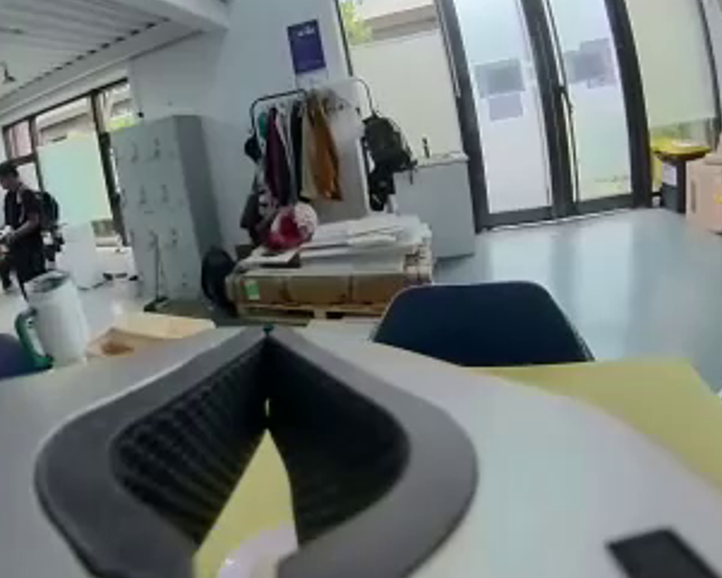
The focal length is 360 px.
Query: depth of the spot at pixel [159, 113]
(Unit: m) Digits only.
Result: 3.065
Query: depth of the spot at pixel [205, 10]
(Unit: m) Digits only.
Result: 2.217
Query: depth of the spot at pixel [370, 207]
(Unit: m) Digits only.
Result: 2.839
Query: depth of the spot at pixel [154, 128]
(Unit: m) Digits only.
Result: 2.714
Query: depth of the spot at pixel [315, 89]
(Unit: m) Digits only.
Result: 2.470
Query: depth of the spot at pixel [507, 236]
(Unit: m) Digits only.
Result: 3.149
